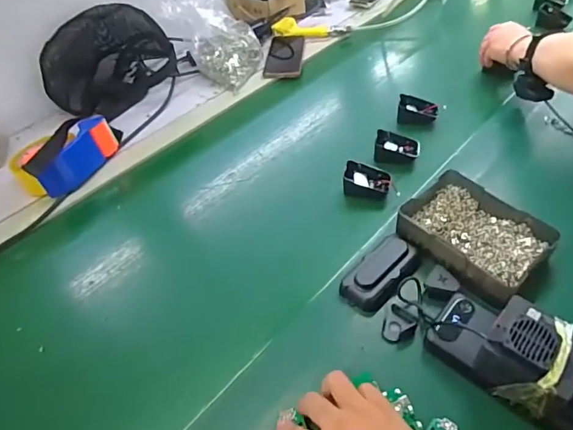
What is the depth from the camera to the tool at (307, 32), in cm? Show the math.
Opposite edges: (271, 26), (352, 31)
Real size parallel to the image plane ≈ 18.6 cm
Size in the image = √((352 − 271)² + (31 − 26)²) = 81 px
Focal length ≈ 460 px
Depth = focal length × real size ÷ size in the image = 460 × 18.6 ÷ 81 = 105.6 cm
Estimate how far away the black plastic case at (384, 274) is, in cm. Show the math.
Opposite edges: (409, 243), (351, 305)
Real size parallel to the image plane ≈ 10.0 cm
Size in the image = √((409 − 351)² + (305 − 243)²) = 85 px
Depth = focal length × real size ÷ size in the image = 460 × 10.0 ÷ 85 = 54.1 cm
